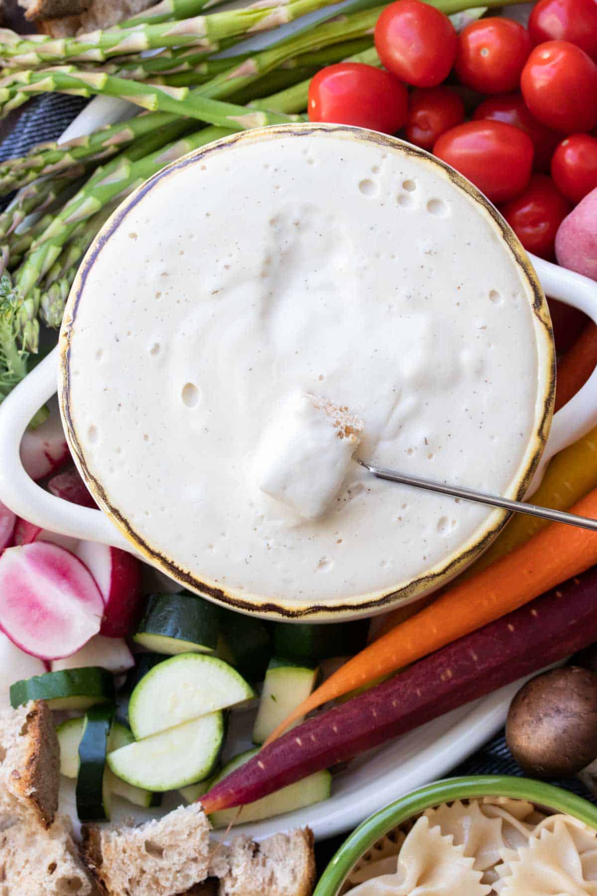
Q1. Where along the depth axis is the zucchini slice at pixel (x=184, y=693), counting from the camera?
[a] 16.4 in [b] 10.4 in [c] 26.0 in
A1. a

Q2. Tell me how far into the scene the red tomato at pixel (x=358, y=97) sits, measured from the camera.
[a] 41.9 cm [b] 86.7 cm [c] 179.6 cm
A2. a

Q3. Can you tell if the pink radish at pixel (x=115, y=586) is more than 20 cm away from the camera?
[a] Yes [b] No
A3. a

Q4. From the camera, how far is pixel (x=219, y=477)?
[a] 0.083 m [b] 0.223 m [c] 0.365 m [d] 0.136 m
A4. c

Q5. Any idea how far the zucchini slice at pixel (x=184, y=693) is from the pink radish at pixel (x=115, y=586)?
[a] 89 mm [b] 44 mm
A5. b

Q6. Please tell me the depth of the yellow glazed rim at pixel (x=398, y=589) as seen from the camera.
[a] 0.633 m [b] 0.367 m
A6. b

